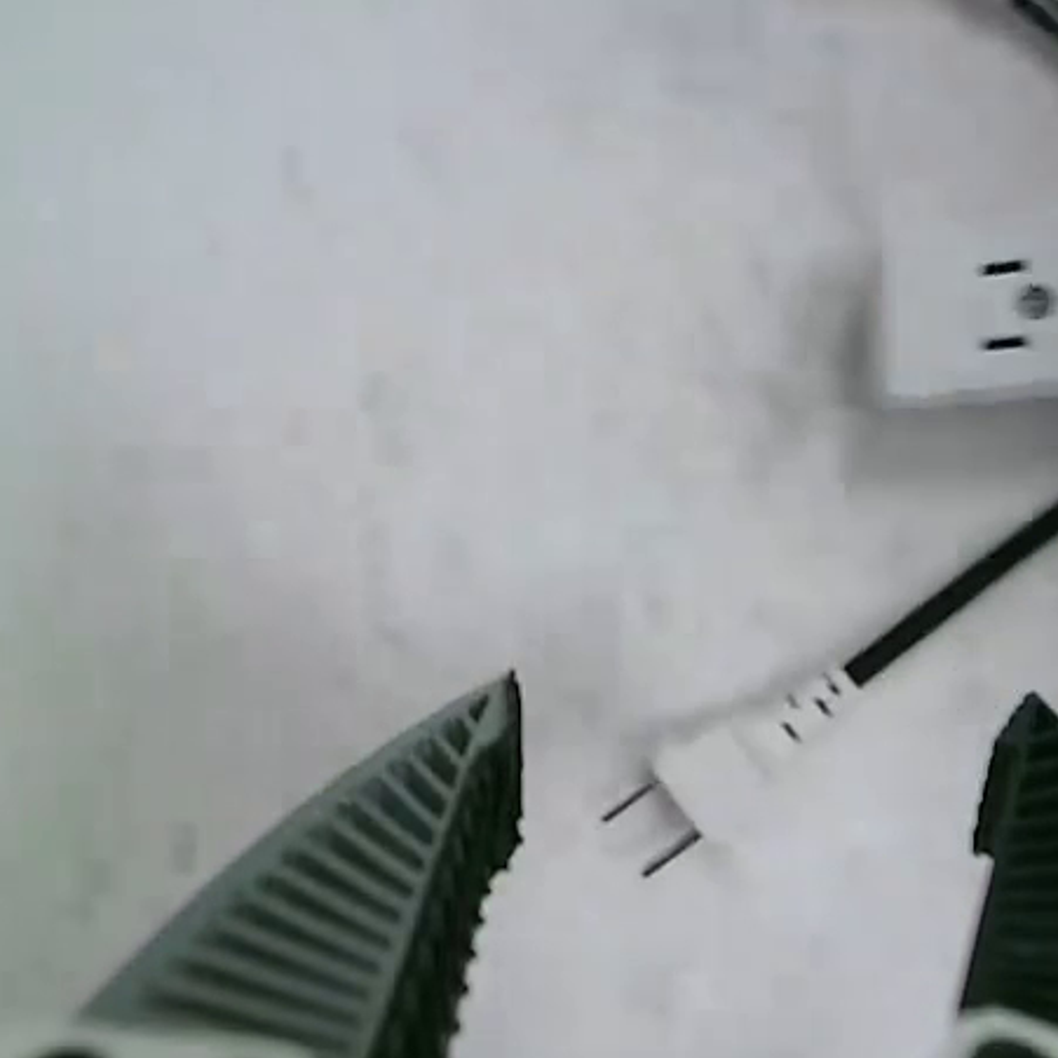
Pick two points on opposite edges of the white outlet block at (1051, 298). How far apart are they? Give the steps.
Physical size ≈ 2.6 cm
Edge pixels: (1049, 393), (1053, 215)
Size in pixels = √((1053 − 1049)² + (393 − 215)²) = 178 px
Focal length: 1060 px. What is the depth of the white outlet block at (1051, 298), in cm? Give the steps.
Depth = focal length × physical size ÷ size in pixels = 1060 × 2.6 ÷ 178 = 15.5 cm
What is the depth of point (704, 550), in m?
0.19
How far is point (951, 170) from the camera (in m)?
0.17
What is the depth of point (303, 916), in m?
0.09
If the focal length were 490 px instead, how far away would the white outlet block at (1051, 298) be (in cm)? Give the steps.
Depth = focal length × physical size ÷ size in pixels = 490 × 2.6 ÷ 178 = 7.2 cm
